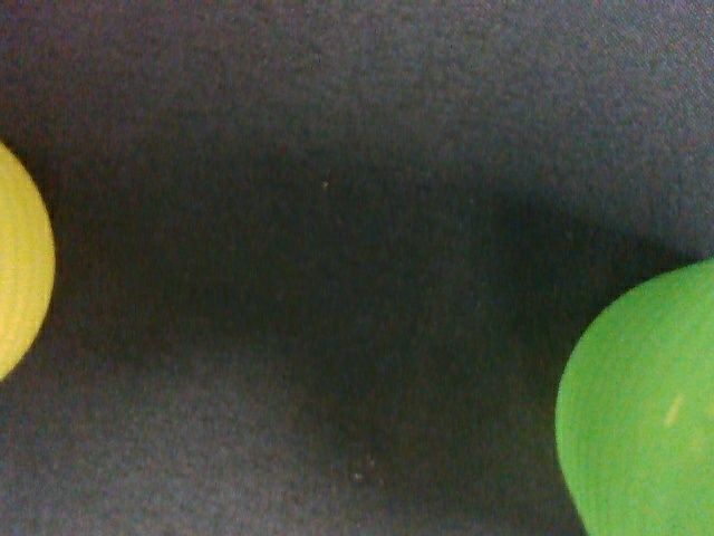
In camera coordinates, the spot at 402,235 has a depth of 5.2 inches.
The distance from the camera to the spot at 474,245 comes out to 5.1 inches.
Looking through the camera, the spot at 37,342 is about 5.2 inches away.
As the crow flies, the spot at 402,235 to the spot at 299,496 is 2.1 inches.
